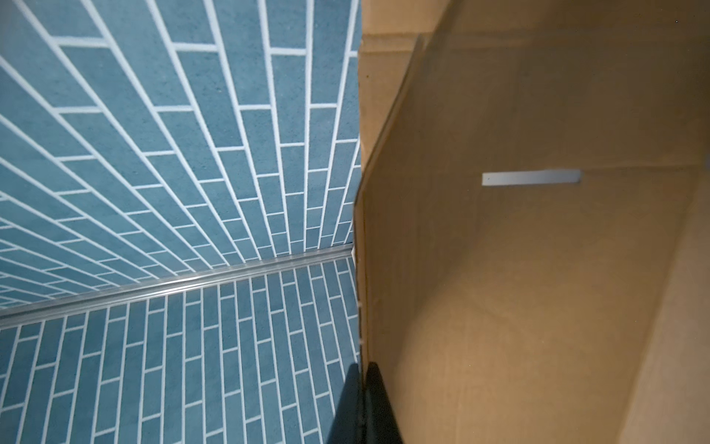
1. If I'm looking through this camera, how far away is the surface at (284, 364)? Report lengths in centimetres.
64.6
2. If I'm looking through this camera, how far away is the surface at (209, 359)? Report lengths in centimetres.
61.6
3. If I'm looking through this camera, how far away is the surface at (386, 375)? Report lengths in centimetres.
13.6
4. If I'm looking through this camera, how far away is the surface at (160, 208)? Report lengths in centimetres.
41.0
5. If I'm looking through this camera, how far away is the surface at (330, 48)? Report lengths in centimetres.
26.3
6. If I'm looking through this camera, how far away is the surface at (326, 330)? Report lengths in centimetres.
69.9
